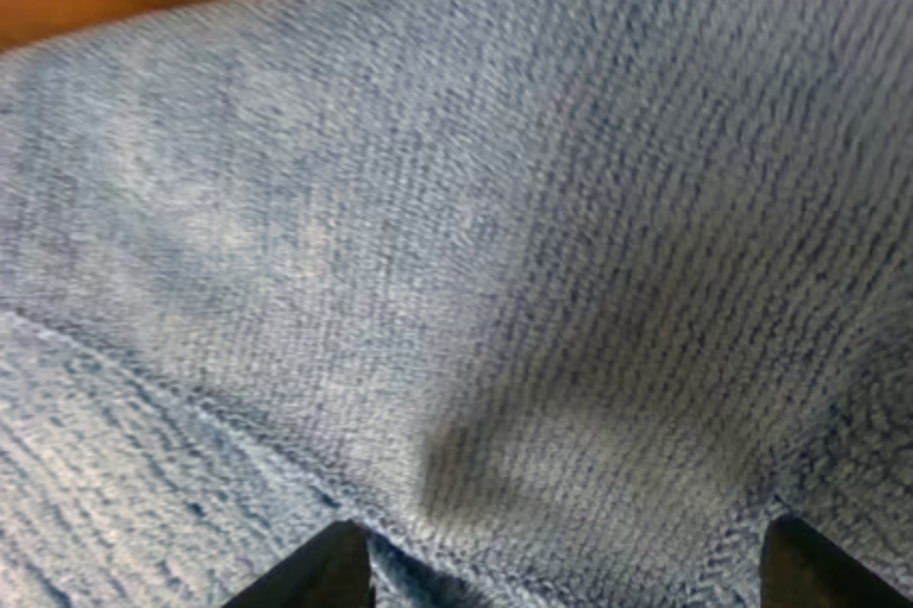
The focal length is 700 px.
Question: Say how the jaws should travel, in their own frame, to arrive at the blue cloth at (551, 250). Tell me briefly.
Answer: Approximately 0.001 metres to the left, 0.038 metres up and 0.026 metres forward.

